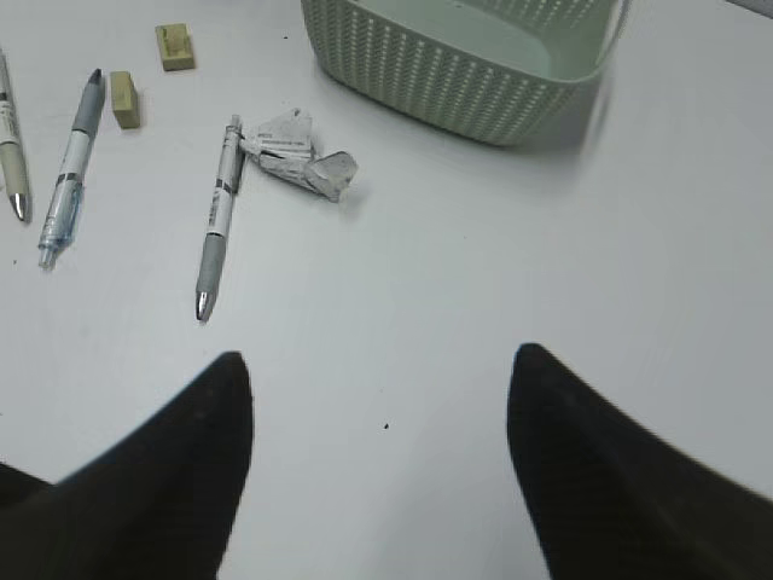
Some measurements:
Test item: indicate whether the basket seen at column 484, row 69 is located left or right of the gripper.
A: right
B: left
A
If we only count the gripper's forward direction, how far is the basket seen at column 484, row 69 from the fingertips?
A: 0.132 m
B: 0.270 m
B
remaining gripper advance to the pen seen at column 68, row 192?
A: 0.124 m
B: 0.257 m
C: 0.060 m
B
Robot, how far up or down in your own frame do you need to shift to line up with the basket seen at column 484, row 69?
A: 0.034 m down
B: 0.034 m up
B
gripper to the pen seen at column 68, row 192: go left or go right?
A: left
B: right
A
